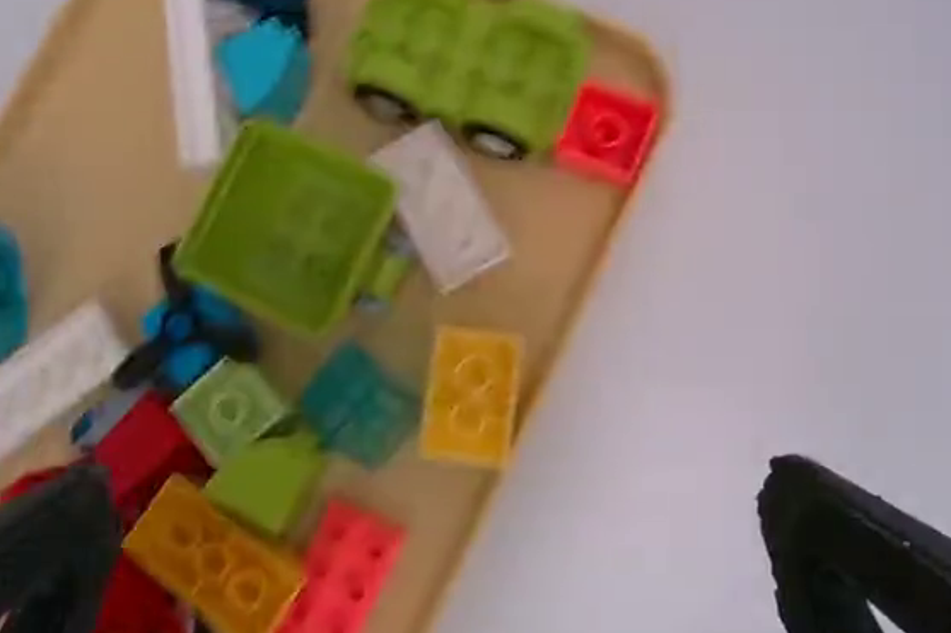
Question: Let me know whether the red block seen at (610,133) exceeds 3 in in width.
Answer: No

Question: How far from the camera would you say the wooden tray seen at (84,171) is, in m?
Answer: 0.301 m

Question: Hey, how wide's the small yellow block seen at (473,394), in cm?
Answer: 3.4 cm

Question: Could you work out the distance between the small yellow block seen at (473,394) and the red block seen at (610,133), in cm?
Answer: 11.4 cm

